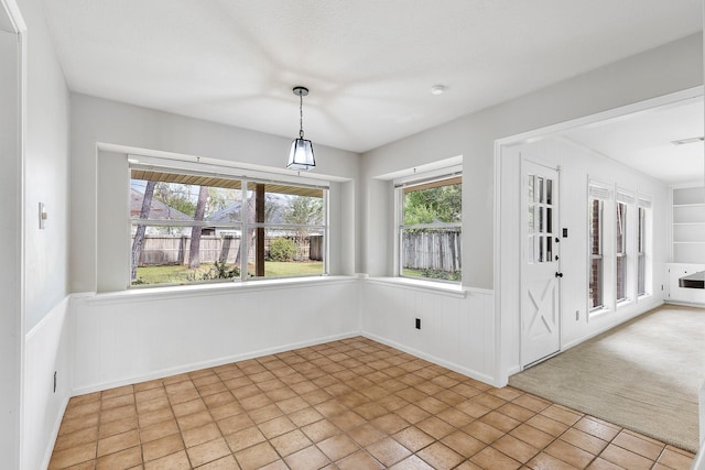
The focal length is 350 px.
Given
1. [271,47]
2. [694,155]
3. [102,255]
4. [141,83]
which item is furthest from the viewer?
[694,155]

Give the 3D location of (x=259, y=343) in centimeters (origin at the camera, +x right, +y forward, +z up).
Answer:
(-105, 397, -123)

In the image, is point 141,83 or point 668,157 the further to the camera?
point 668,157

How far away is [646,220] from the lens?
6559 millimetres

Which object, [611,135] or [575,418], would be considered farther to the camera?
[611,135]

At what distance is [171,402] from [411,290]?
2.58m

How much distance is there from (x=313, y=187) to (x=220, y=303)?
6.38 feet

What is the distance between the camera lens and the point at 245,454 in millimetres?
2189

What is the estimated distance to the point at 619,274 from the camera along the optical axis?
19.1ft

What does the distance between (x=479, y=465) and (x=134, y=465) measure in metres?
2.04

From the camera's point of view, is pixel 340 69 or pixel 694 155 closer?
pixel 340 69

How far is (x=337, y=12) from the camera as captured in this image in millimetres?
1941

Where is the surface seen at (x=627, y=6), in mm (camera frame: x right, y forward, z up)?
(1460, 1871, 1217)

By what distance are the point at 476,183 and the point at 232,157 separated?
100 inches

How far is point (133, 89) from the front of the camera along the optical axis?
2.92m

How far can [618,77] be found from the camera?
2.42 metres

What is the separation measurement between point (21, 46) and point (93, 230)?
1.94 m

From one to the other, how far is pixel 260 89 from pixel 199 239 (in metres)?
1.88

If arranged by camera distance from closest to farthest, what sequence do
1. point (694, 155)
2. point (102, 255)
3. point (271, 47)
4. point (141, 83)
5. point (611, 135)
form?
point (271, 47)
point (141, 83)
point (102, 255)
point (611, 135)
point (694, 155)

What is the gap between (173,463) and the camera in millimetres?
2088

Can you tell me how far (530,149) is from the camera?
3.60 m

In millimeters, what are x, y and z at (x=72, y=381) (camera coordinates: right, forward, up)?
(-2345, 2947, -1226)

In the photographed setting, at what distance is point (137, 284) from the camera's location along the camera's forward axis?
11.8 ft
